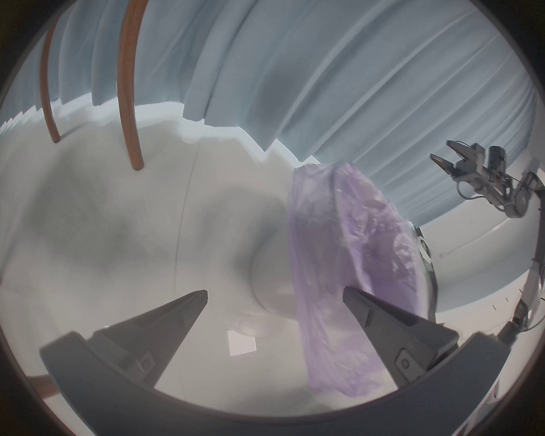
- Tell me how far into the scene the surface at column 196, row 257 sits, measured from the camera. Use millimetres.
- 254 mm.
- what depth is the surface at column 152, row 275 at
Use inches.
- 7.9 in.
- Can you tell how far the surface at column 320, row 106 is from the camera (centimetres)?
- 40.4 cm.
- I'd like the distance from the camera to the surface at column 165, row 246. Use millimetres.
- 232 mm.
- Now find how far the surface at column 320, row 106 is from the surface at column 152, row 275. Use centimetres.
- 62.9 cm.
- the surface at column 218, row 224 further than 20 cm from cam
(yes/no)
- Yes.
